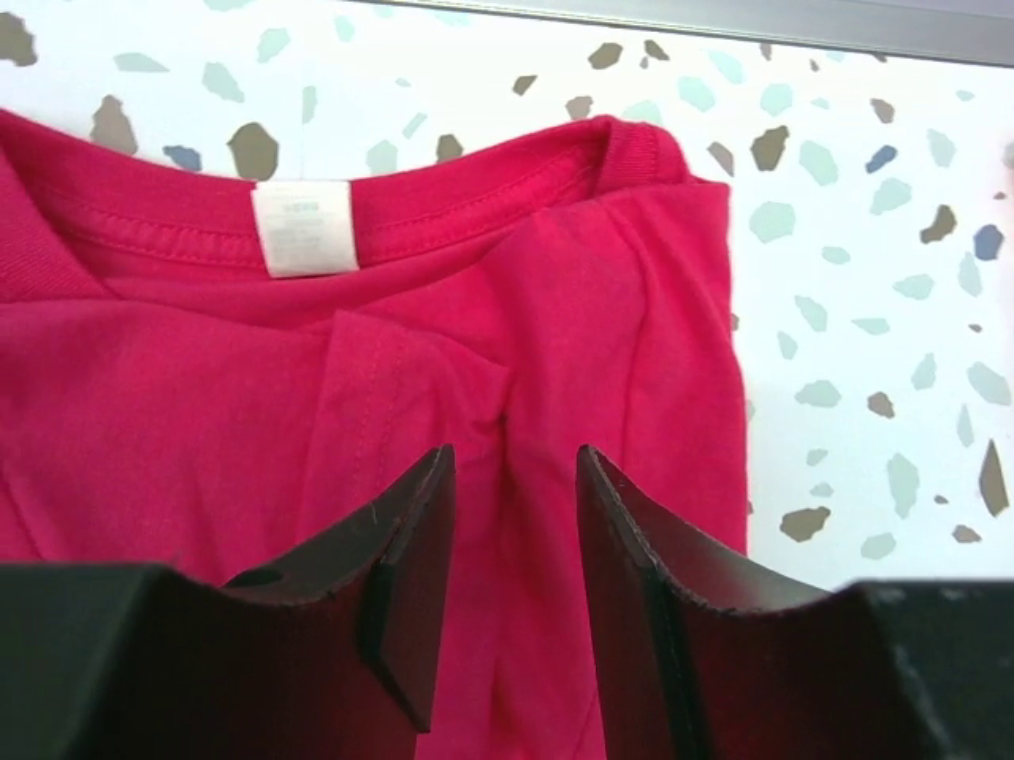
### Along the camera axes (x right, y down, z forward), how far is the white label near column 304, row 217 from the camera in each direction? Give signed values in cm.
(-6.0, -4.8, 17.4)

